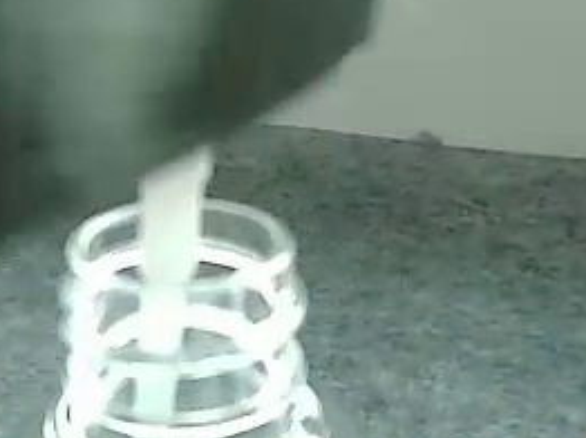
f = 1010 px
<question>Would point [551, 305] be more than 200 mm from the camera in this shot? Write 1 for yes and 0 for no.</question>
<answer>1</answer>
<question>Distance of point [558, 313] from the lens? Tell me briefly.</question>
<answer>From the lens, point [558, 313] is about 357 mm away.</answer>
<question>In this picture, how far from the camera is point [334, 83]? Use a full sentence.</question>
<answer>The distance from the camera to point [334, 83] comes out to 460 mm.</answer>
<question>What's the distance to point [473, 358] from the camera position? Use a full sentence.</question>
<answer>The distance from the camera to point [473, 358] comes out to 335 mm.</answer>
<question>Which object, point [504, 336] or point [388, 72], has more distance to the camera? Use a full sentence.</question>
<answer>Of point [504, 336] and point [388, 72], the one farther from the camera is point [388, 72].</answer>
<question>How much distance separates the camera from point [544, 81]? Use a full sentence.</question>
<answer>From the look of it, point [544, 81] is 448 mm from the camera.</answer>
<question>Please give distance of point [334, 83] from point [504, 336]. Tell me briefly.</question>
<answer>The distance separating point [334, 83] and point [504, 336] is roughly 160 mm.</answer>
